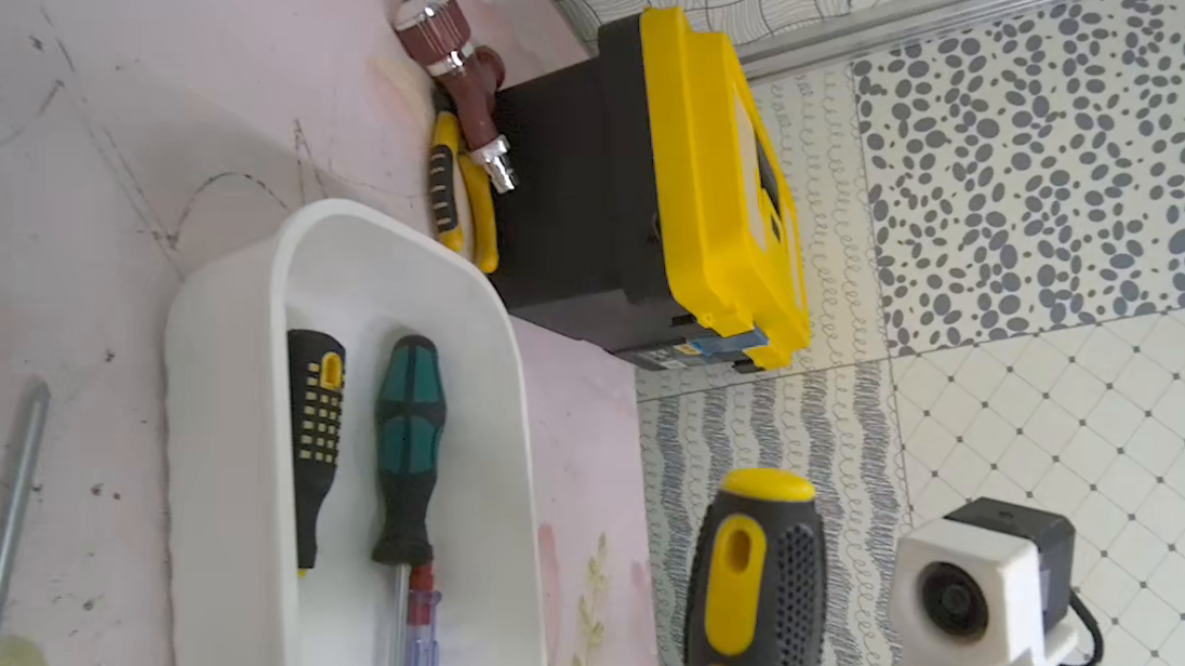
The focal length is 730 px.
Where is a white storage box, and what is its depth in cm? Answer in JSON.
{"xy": [282, 637], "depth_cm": 22.4}
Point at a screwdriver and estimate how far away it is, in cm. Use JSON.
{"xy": [412, 385], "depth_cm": 36.0}
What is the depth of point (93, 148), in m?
0.251
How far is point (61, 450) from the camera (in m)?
0.230
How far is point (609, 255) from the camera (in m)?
0.458
